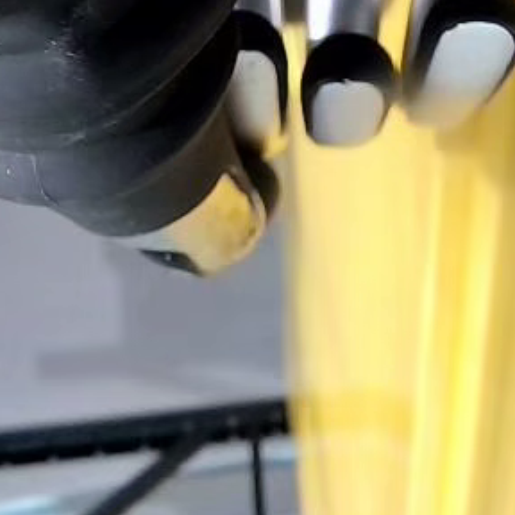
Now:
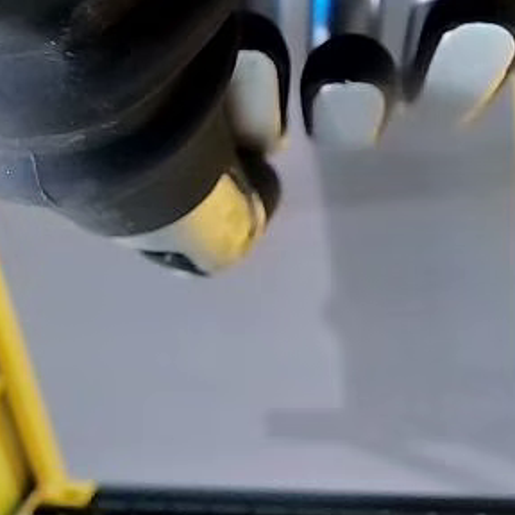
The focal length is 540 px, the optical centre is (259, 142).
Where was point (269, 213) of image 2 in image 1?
on the gripper
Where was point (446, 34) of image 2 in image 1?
on the gripper
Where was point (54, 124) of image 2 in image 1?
on the gripper
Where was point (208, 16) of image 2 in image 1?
on the gripper
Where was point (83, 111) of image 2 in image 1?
on the gripper
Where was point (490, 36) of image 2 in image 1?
on the gripper
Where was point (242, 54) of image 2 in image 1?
on the gripper
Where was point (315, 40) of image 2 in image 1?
on the gripper
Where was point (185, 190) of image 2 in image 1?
on the gripper
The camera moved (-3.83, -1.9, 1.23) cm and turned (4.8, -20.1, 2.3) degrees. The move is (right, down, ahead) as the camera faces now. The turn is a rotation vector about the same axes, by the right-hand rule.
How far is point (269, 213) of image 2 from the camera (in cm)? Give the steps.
Match in image 1: it moves with the camera, so can't triangulate
Depth by eye ≈ 12.5 cm
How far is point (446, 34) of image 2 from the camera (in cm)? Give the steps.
Match in image 1: it moves with the camera, so can't triangulate
Depth by eye ≈ 11.0 cm
